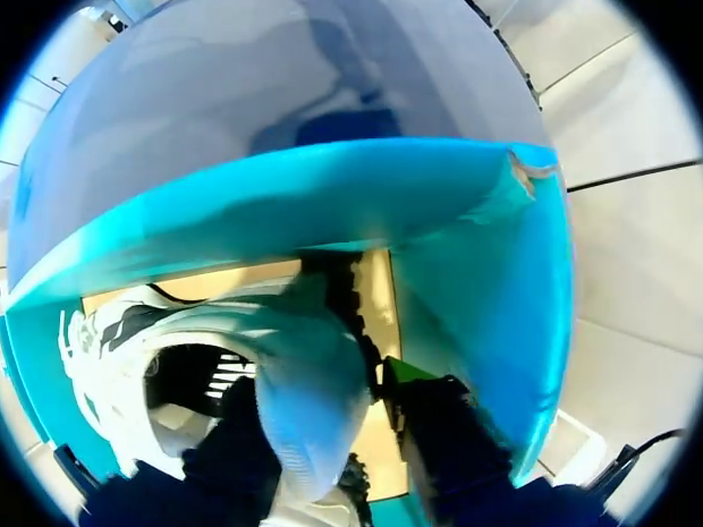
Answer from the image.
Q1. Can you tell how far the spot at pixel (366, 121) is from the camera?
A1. The depth is 17.0 centimetres.

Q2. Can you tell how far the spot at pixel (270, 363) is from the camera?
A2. The depth is 6.3 centimetres.

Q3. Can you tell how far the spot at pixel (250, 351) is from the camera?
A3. The depth is 6.7 centimetres.

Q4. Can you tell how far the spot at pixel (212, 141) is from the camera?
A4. The depth is 16.1 centimetres.

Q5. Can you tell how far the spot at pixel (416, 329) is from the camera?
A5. The depth is 13.0 centimetres.

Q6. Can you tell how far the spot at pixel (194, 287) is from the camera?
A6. The depth is 15.7 centimetres.

